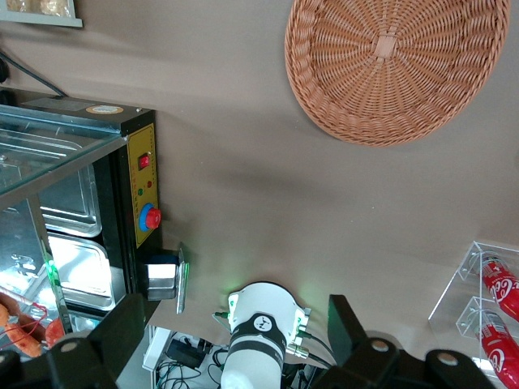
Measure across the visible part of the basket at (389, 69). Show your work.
Real size ≈ 28.3 cm
Edges: (287, 73), (490, 73)
Size in the image = 490 - 287 = 203 px
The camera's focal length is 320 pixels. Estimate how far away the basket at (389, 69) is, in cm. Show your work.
Distance = focal length · real size / size in the image = 320 · 28.3 / 203 = 44.6 cm
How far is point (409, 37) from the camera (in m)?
0.473
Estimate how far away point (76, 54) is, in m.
0.576
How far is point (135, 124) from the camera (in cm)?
53.6
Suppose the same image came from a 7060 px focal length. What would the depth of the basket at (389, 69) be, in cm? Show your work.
Distance = focal length · real size / size in the image = 7060 · 28.3 / 203 = 984.2 cm
